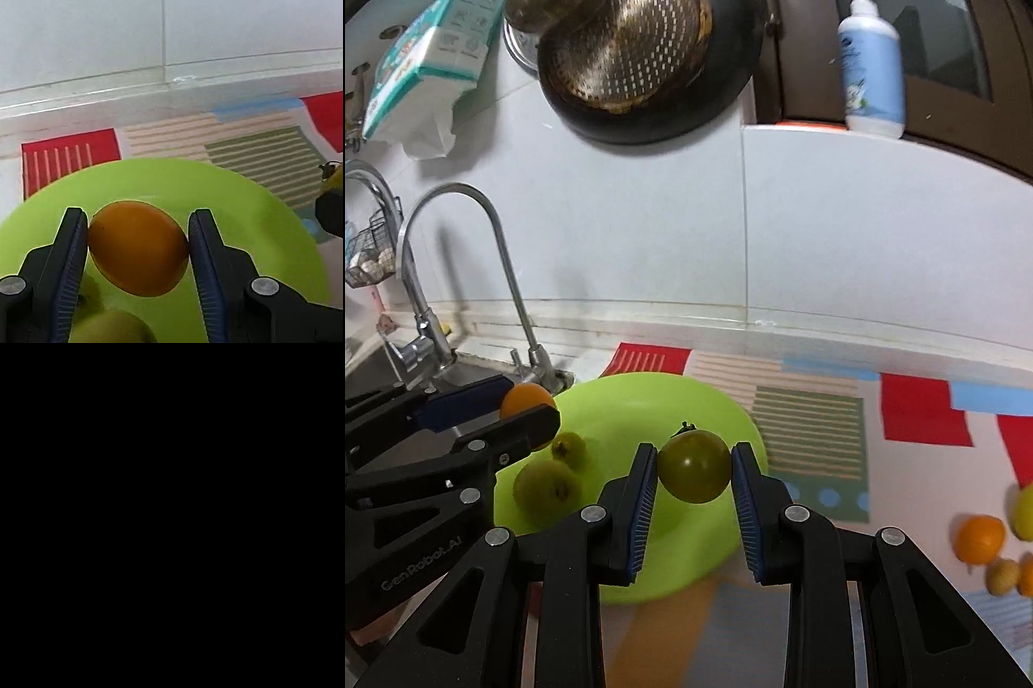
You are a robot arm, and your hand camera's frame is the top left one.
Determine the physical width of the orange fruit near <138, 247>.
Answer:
3.7 cm
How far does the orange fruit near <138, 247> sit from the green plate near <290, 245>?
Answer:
I get 15.1 cm.
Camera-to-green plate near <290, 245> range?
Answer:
The green plate near <290, 245> sits about 21.6 cm away.
